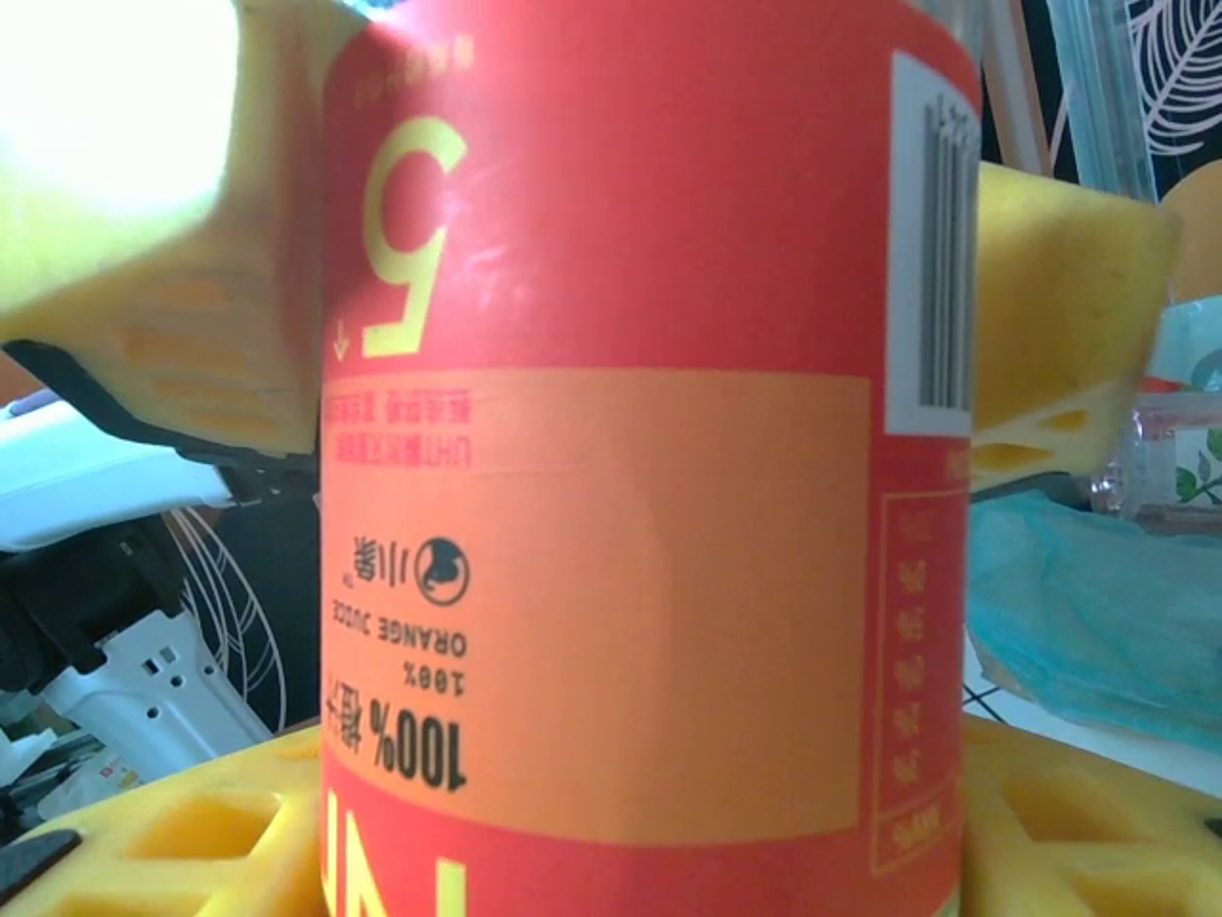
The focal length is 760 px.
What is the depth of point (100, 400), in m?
0.078
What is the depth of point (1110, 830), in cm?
6.7
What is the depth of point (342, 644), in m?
0.061
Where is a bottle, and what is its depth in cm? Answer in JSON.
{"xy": [646, 325], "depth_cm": 5.0}
